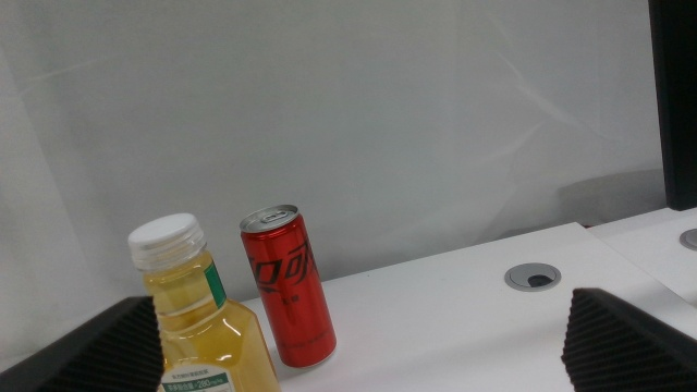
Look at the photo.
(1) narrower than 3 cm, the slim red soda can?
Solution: No.
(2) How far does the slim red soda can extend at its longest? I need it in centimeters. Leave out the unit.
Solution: 15.3
